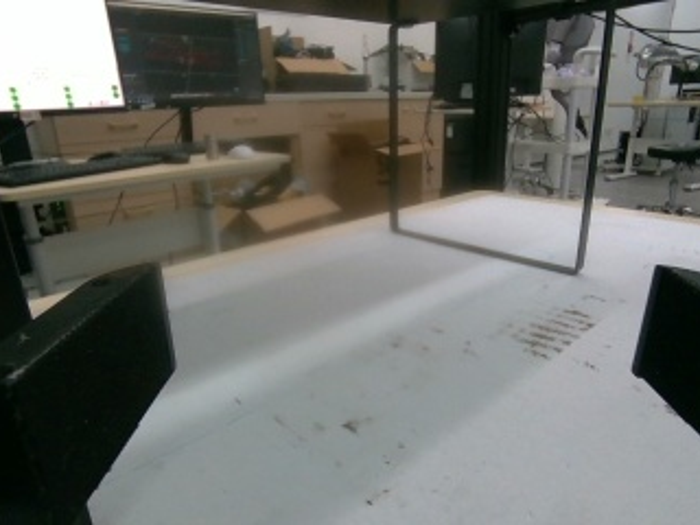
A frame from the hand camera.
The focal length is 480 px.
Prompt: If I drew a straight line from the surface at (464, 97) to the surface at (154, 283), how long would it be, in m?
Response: About 2.34 m

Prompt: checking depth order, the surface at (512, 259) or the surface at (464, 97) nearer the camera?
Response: The surface at (512, 259)

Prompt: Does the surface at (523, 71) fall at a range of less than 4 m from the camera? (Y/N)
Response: Y

